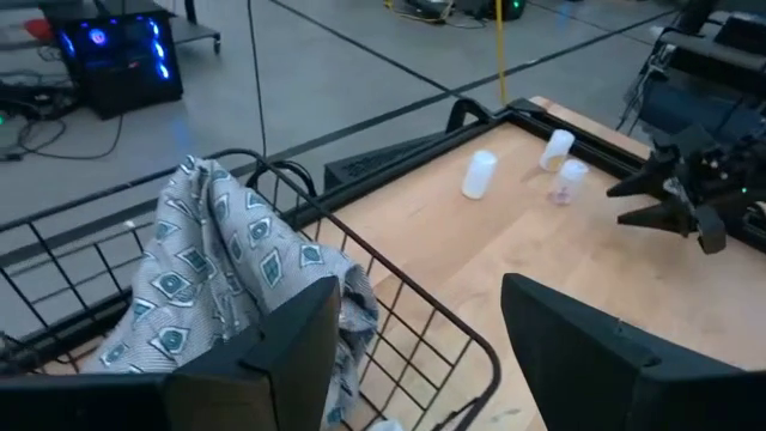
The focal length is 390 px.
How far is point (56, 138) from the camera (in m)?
1.87
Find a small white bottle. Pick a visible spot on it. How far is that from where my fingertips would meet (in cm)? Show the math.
Where the fingertips would meet: at (422, 287), depth ≈ 11.0 cm
Small white bottle: at (563, 138), depth ≈ 59.5 cm
Ahead = object depth - fingertip depth = 59.5 - 11.0 = 48.5 cm
Right of the fingertips ≈ 26.2 cm
Down from the fingertips ≈ -14.4 cm
Straight-line distance = sqrt(ahead^2 + right^2 + down^2) = sqrt(48.5^2 + 26.2^2 + (-14.4)^2) = 57.0 cm
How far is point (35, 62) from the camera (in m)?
2.21
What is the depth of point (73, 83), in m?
2.05
